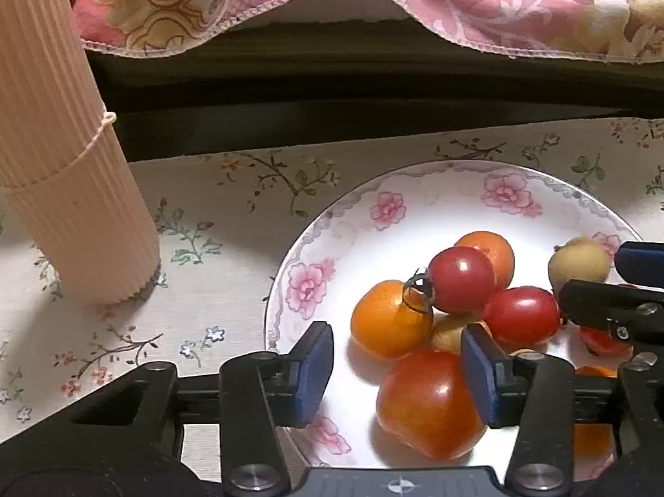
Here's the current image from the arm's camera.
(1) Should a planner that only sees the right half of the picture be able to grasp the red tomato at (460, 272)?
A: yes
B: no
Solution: A
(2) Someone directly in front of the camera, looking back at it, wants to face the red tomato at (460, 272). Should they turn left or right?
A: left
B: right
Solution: A
